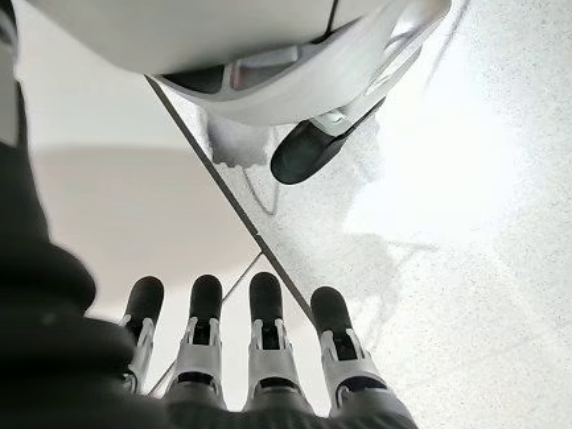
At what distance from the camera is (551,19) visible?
528 millimetres

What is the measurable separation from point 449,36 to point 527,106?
0.121m

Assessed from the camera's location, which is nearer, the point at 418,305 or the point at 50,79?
the point at 50,79

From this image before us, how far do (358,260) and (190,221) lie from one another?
283mm

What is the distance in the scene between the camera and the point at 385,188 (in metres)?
0.578

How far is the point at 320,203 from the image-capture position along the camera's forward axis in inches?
23.25

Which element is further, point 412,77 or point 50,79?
point 412,77

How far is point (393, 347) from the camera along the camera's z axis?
0.616m

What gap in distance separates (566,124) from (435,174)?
143mm

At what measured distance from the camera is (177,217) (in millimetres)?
380

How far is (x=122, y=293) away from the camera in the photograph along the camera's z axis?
0.262m

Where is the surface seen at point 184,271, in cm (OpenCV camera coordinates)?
(-8.6, 4.8, 34.1)

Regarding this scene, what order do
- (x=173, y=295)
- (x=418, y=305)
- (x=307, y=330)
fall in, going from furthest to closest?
(x=418, y=305) → (x=307, y=330) → (x=173, y=295)

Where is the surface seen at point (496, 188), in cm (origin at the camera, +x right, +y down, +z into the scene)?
(25.0, -3.3, 56.4)

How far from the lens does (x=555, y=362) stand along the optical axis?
596mm

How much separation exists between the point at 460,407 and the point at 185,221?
0.472 meters

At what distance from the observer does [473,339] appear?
601 mm

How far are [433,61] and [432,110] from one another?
0.190 feet

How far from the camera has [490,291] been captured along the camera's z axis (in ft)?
1.928

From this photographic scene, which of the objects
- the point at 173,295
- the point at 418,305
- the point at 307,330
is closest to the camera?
the point at 173,295

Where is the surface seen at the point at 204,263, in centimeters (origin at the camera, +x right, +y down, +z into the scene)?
(-7.6, 4.5, 37.7)

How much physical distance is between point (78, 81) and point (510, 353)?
607 mm
